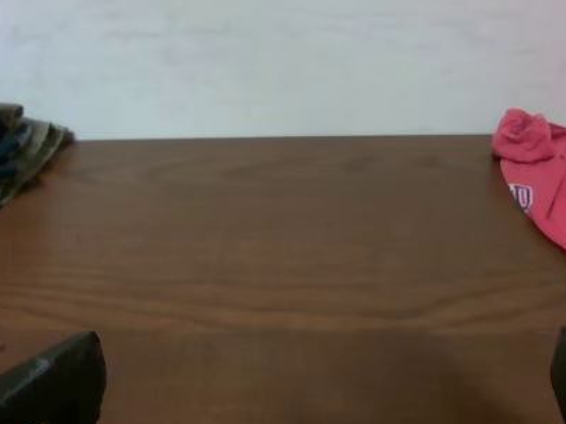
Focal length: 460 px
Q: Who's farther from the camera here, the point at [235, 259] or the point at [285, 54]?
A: Looks like the point at [285, 54].
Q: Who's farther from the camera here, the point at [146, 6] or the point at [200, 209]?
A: Looks like the point at [146, 6].
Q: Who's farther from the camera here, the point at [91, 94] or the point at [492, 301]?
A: Looks like the point at [91, 94].
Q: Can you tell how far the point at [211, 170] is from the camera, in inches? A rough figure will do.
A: It's roughly 22 inches from the lens.
